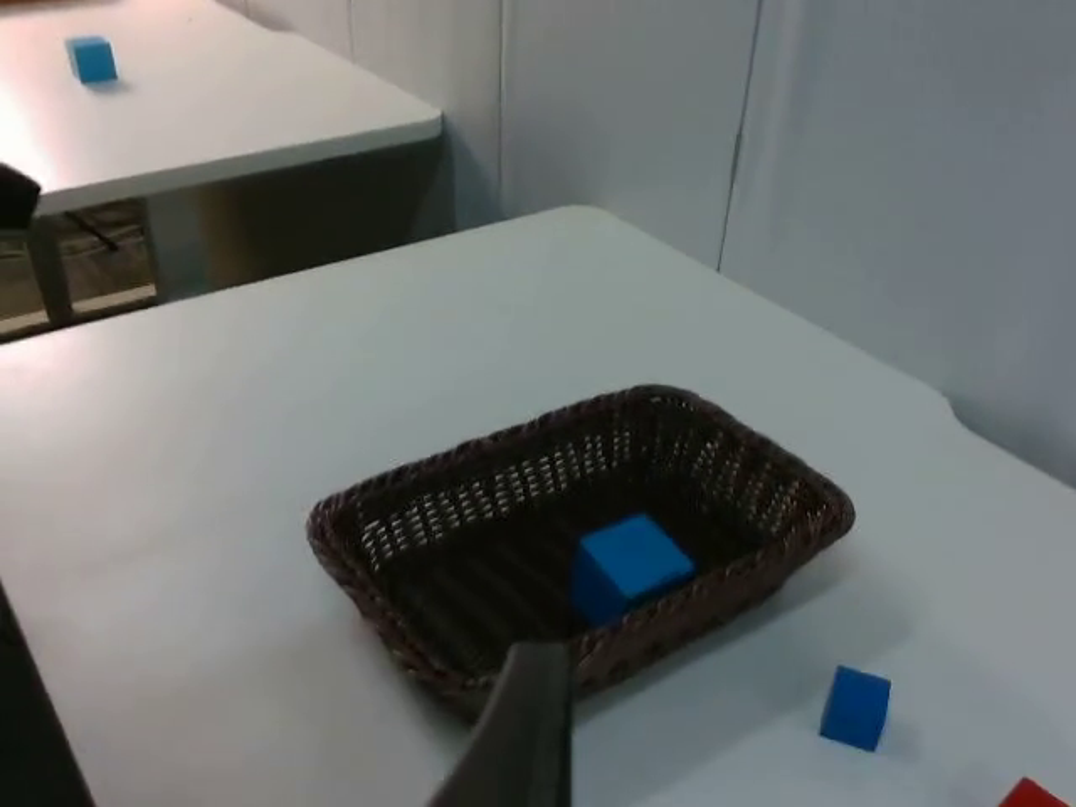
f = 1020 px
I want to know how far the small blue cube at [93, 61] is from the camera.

about 139.8 centimetres

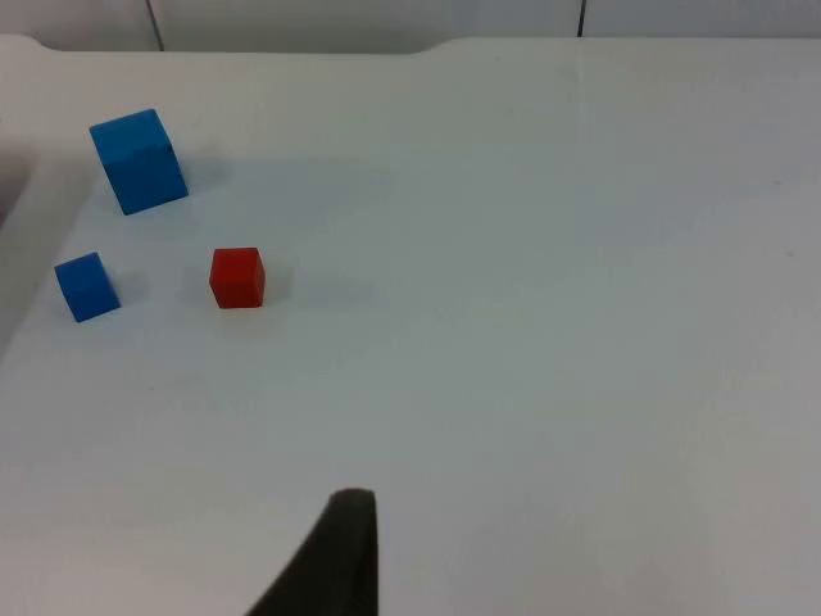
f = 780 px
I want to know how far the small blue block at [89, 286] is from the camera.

about 50.7 centimetres

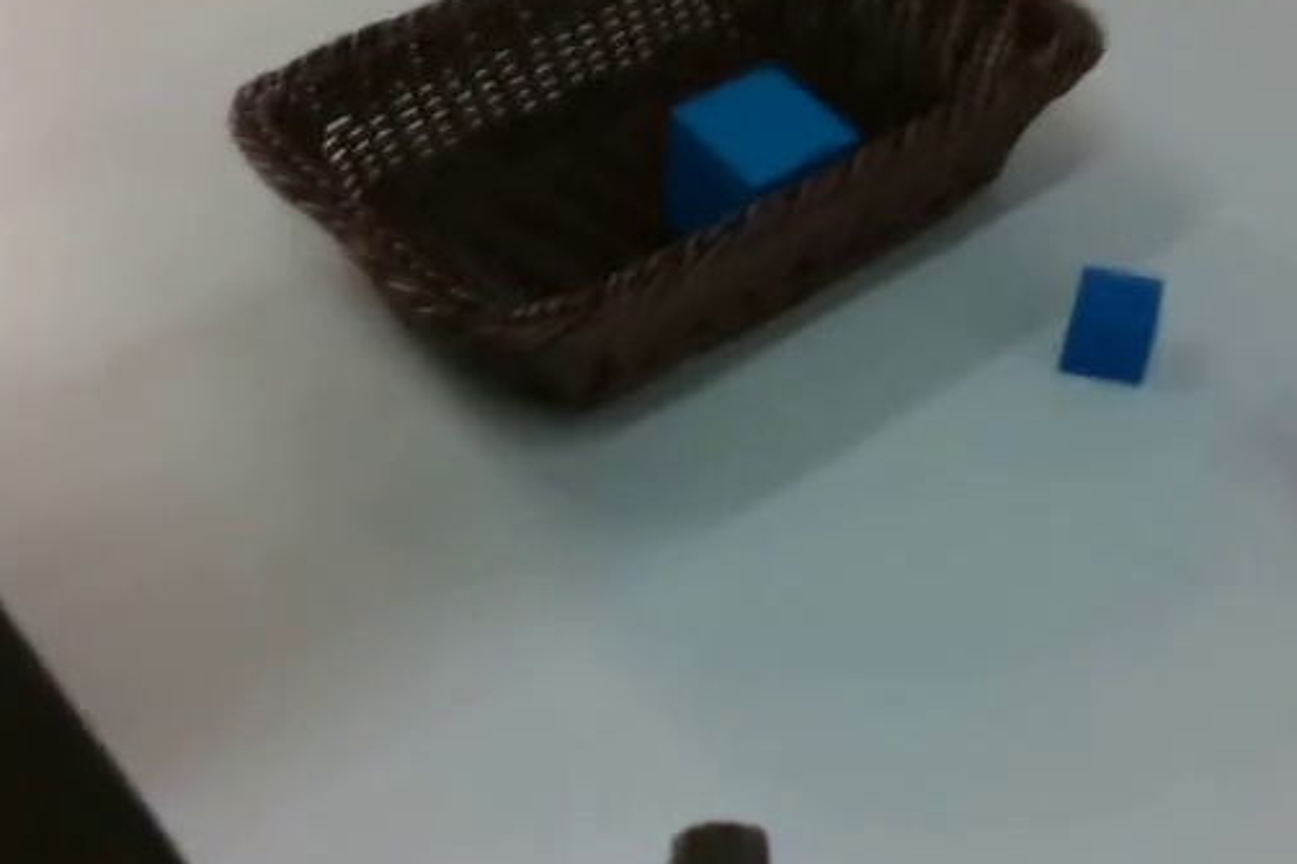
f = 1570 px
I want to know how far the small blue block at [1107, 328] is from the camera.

about 55.1 centimetres

